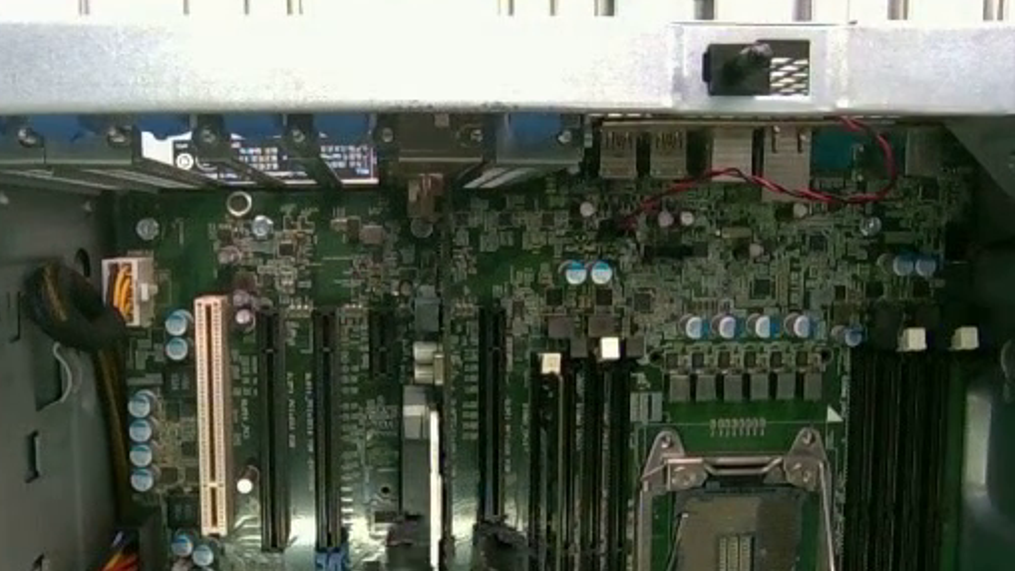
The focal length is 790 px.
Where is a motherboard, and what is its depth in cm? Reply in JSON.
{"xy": [441, 420], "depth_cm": 23.0}
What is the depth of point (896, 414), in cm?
30.0
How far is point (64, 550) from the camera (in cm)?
25.4
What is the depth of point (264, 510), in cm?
29.2
